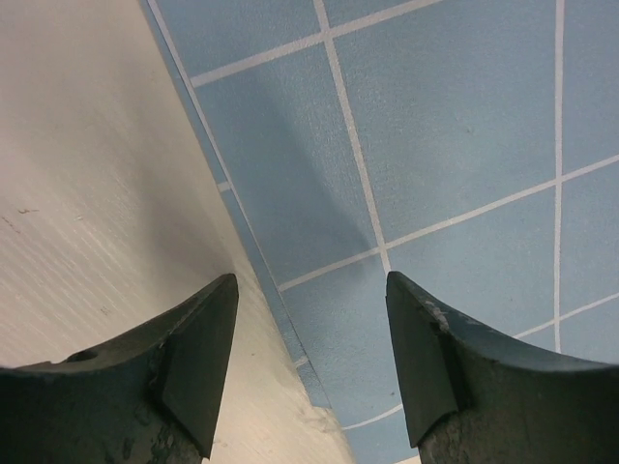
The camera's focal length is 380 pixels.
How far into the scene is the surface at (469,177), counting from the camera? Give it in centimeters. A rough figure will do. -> ~15 centimeters
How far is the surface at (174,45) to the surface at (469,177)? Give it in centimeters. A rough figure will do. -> ~11 centimeters
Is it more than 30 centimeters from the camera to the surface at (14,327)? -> no
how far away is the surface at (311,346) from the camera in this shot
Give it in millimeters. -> ~168 millimeters
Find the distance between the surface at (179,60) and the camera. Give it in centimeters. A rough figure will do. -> ~11 centimeters
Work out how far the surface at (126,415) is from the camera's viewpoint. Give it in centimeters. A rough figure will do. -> ~6 centimeters
